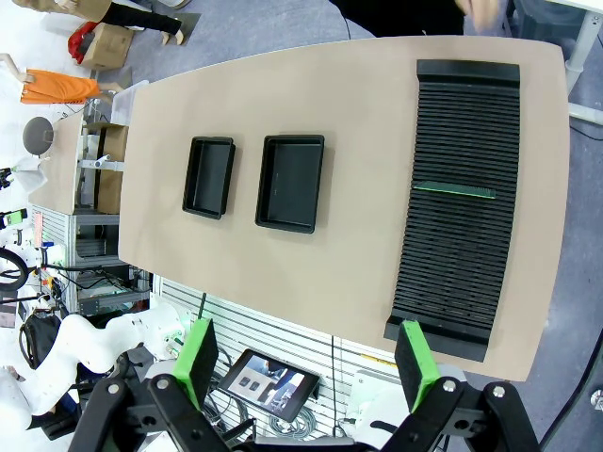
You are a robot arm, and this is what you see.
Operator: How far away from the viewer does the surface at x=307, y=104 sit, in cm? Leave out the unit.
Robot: 66.2
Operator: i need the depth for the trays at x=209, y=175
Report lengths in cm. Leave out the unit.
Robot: 80.5
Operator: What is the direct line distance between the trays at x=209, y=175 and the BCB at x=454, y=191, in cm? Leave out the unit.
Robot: 56.7
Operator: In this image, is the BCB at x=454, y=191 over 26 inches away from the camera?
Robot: No.
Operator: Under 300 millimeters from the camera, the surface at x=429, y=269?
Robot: No.
